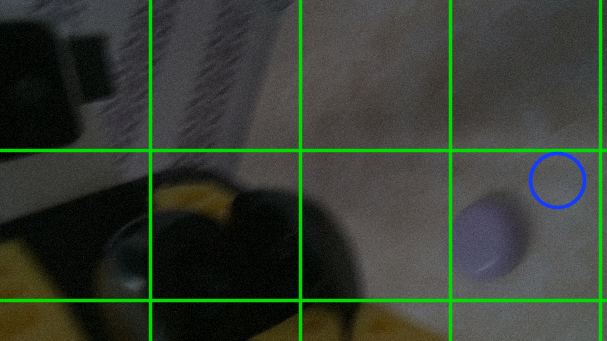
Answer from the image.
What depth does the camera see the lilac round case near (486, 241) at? 25.3 cm.
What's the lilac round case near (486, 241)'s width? 4.7 cm.
